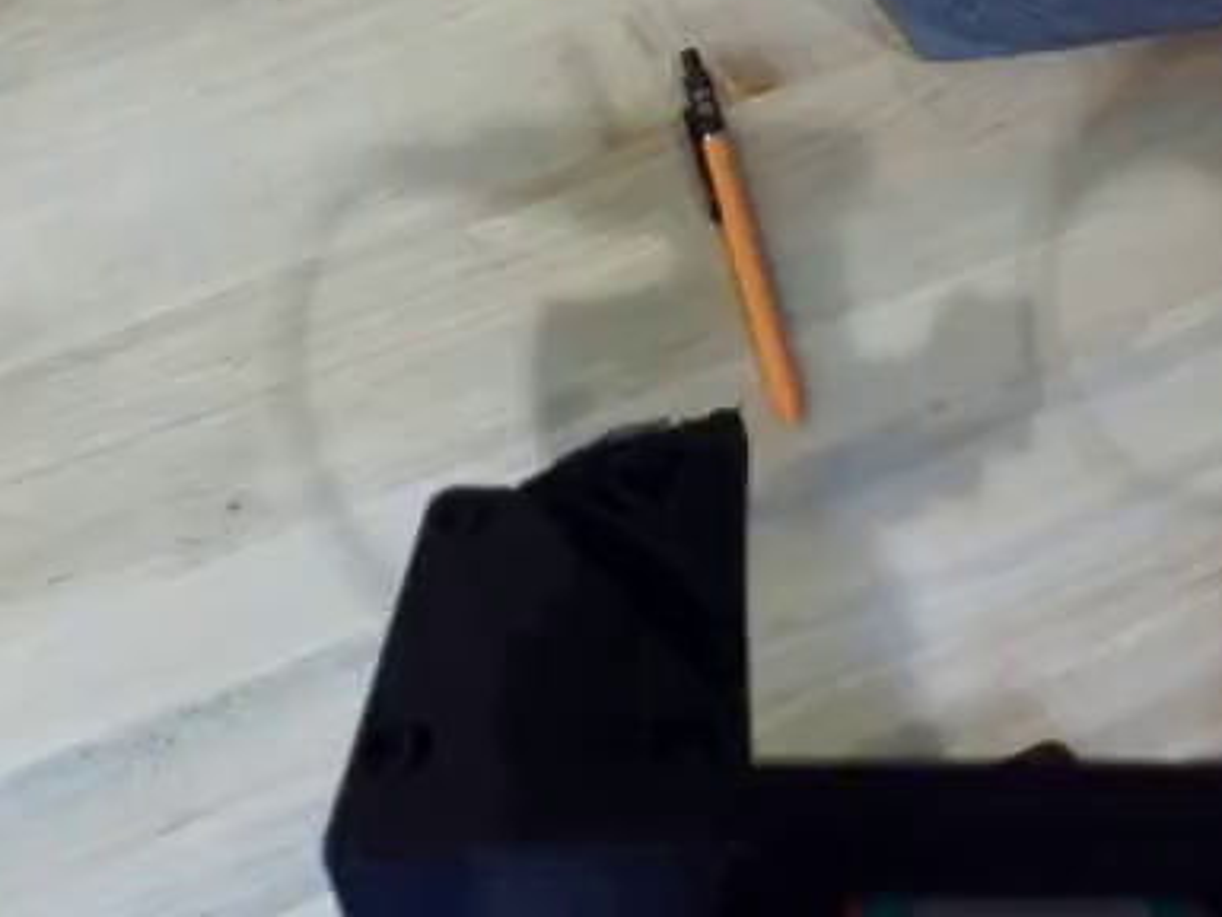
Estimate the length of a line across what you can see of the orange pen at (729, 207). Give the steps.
Physical span ≈ 14.5 cm
Endpoints: (682, 54), (796, 422)
Span in pixels = √((796 - 682)² + (422 - 54)²) = 385 px
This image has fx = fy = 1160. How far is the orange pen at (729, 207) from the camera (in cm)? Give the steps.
Depth = focal length · physical span / span in pixels = 1160 · 14.5 / 385 = 43.7 cm
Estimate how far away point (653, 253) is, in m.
0.442
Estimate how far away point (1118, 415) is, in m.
0.471
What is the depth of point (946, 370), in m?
0.460
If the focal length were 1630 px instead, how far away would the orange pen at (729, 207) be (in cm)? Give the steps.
Depth = focal length · physical span / span in pixels = 1630 · 14.5 / 385 = 61.4 cm
